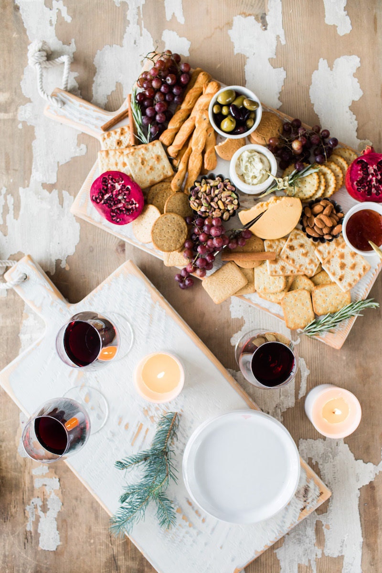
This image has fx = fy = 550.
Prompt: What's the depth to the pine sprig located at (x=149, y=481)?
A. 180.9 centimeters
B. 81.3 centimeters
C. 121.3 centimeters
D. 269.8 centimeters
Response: B

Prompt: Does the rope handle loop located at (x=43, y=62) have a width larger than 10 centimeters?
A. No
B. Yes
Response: A

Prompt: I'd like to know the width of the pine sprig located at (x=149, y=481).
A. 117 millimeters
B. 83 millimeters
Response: B

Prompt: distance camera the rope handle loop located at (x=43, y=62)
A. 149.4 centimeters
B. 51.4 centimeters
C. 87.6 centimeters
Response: C

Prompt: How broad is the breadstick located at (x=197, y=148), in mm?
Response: 17 millimeters

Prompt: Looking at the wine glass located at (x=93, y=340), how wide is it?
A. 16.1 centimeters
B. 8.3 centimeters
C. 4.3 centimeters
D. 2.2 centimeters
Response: B

